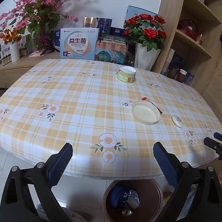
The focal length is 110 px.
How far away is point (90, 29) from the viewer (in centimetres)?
52.1

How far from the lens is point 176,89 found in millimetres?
524

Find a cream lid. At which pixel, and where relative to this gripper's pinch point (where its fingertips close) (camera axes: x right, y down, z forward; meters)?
[146,113], offset (0.108, -0.030, 0.183)

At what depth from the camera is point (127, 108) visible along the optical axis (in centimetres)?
31.4

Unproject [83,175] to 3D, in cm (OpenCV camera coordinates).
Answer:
(-5.6, 13.2, 18.1)

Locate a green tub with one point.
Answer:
(126, 77)

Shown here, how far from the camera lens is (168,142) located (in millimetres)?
246

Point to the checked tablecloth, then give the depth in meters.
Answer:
[78, 105], 0.287 meters

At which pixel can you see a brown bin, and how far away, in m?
(150, 191), 0.374 m

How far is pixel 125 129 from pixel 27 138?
246 mm

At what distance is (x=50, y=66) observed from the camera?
46.1 centimetres

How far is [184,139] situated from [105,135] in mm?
251

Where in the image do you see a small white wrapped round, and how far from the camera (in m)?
[177, 121], 0.298 m

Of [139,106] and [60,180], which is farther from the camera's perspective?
[60,180]

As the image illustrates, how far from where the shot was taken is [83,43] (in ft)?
1.943

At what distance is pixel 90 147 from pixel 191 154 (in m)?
0.289

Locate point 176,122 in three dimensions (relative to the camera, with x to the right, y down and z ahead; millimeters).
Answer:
(215, 37, 297)

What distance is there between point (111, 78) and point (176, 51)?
0.864 meters

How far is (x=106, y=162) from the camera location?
0.628ft

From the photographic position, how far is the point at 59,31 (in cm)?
63.6

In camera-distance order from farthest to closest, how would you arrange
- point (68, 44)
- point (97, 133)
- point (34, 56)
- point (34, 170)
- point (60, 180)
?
1. point (34, 56)
2. point (68, 44)
3. point (60, 180)
4. point (97, 133)
5. point (34, 170)

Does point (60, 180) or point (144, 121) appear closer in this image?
point (144, 121)

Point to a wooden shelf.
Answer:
[192, 44]
